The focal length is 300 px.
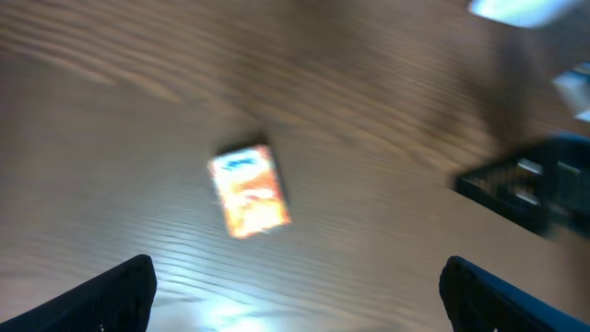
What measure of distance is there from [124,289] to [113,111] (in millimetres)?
246

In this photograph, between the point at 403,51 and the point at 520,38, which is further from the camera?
the point at 520,38

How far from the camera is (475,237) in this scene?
34.8 cm

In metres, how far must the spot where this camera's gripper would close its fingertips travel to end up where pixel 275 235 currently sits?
0.21

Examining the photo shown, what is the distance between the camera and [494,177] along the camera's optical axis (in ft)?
0.73

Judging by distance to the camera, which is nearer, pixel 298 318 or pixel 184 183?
pixel 184 183

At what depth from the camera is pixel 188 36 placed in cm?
28.6

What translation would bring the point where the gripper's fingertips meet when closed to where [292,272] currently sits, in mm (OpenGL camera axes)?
(-4, -76, -214)

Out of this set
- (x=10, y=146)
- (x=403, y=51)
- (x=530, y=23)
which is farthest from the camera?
(x=530, y=23)

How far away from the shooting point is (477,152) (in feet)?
1.14

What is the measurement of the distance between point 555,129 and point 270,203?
36.5 cm

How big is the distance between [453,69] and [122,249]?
39.5 centimetres

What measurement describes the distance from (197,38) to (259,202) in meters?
0.17

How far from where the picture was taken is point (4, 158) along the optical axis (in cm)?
26.0

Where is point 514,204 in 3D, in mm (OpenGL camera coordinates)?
(150, -26, -205)

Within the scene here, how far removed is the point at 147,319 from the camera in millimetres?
92

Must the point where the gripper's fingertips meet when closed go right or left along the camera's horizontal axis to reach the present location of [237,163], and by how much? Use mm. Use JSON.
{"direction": "left", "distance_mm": 52}

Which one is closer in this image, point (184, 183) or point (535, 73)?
point (184, 183)

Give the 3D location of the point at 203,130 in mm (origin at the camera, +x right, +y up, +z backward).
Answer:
(-91, 35, -290)

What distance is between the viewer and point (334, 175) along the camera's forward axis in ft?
1.03

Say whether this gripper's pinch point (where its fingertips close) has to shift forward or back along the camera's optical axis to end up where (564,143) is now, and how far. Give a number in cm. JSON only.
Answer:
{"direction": "forward", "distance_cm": 8.9}

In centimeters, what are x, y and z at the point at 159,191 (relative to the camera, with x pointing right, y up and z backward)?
(-13.2, -2.3, -28.4)

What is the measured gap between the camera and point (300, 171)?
0.31m

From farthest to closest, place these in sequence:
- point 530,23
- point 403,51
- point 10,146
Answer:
point 530,23
point 403,51
point 10,146

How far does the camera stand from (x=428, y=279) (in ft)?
1.11

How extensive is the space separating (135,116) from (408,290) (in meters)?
0.34

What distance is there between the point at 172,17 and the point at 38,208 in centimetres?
21.3
